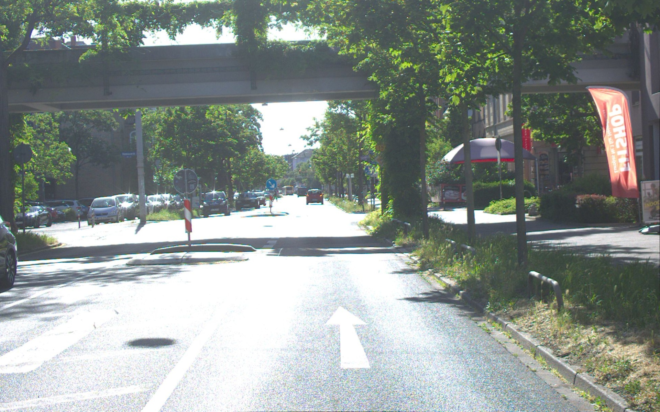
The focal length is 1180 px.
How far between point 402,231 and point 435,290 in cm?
1633

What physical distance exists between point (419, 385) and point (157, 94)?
31.0m

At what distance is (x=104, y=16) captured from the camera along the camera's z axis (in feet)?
129

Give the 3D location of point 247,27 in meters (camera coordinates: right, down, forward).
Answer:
(-2.61, -5.63, 38.27)

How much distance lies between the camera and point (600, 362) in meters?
8.92

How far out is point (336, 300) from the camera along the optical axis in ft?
51.2

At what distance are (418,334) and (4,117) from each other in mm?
33934

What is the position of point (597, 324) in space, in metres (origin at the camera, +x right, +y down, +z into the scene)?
(2.46, 1.11, 10.71)

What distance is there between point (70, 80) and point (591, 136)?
32.0 m

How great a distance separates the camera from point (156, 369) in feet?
32.0

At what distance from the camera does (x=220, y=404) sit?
27.5 ft

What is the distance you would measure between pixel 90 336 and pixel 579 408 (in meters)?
5.84

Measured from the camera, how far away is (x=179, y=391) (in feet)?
29.0

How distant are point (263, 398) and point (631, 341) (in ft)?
9.92

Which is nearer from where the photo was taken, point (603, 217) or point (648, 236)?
point (648, 236)

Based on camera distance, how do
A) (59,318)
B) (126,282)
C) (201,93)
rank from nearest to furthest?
(59,318), (126,282), (201,93)

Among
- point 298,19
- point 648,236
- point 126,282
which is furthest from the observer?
point 298,19

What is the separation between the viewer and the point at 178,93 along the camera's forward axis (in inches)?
1540

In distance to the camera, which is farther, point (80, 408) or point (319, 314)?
point (319, 314)

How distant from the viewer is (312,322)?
13222 millimetres

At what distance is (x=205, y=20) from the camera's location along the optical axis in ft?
140

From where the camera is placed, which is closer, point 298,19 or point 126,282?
point 126,282

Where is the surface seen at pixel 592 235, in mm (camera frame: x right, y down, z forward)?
(5916, 754, 26326)
